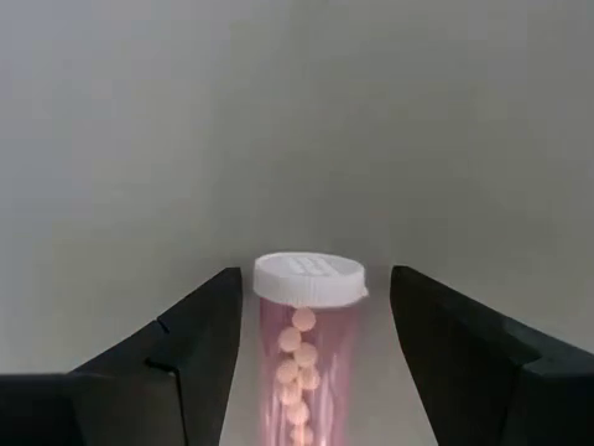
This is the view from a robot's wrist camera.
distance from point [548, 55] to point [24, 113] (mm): 138
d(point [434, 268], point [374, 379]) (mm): 35
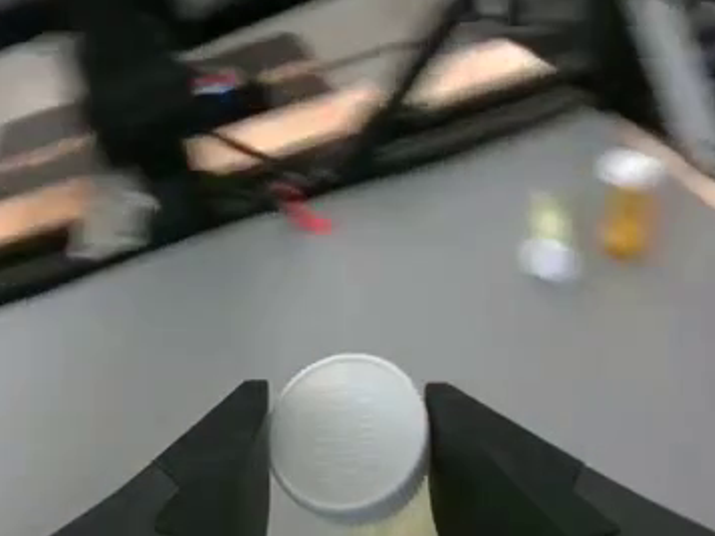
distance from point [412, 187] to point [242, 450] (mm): 441
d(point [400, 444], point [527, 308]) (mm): 318
